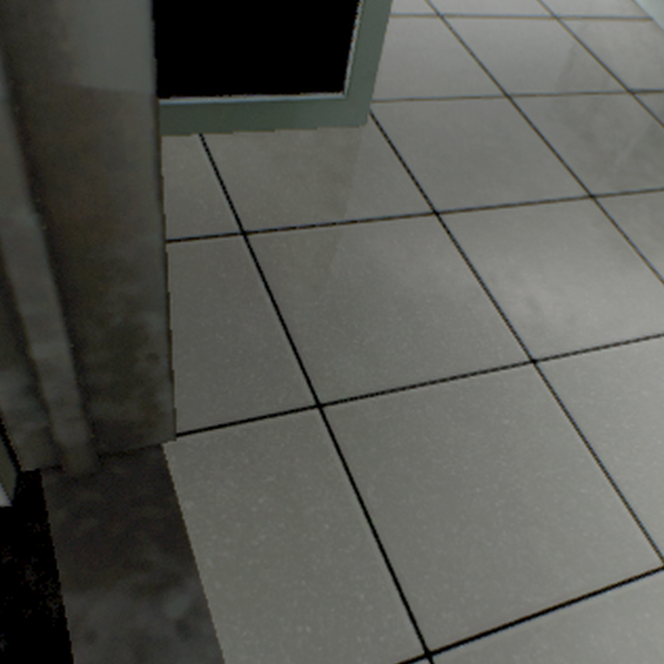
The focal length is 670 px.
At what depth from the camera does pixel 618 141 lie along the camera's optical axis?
2.18 metres

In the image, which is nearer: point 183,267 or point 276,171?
point 183,267

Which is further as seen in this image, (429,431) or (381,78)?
(381,78)

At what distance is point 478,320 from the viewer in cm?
152

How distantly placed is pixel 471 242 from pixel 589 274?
31 centimetres

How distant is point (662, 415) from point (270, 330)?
0.86 m

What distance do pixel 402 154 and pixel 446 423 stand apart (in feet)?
2.94

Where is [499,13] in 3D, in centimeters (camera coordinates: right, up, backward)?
(62, 113, -265)

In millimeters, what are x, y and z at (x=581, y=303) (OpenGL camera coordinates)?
(599, 59, -1619)

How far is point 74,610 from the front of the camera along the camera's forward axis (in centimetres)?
95

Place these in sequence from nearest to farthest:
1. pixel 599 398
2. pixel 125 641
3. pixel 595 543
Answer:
pixel 125 641 → pixel 595 543 → pixel 599 398

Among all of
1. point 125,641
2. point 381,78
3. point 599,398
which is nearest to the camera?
point 125,641

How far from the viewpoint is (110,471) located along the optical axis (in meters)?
1.12

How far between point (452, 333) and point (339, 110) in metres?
0.77

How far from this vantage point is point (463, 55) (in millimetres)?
2376

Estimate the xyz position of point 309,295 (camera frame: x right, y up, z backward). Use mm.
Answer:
(-45, 69, -1488)

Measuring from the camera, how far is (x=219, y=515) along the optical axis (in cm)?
109

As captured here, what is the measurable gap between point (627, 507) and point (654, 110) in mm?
1632

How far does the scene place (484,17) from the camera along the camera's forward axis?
8.54 ft

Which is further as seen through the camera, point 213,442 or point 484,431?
point 484,431

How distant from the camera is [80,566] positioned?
1.00 meters

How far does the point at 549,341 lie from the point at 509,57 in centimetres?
131

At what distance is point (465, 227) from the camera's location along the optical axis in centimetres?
174
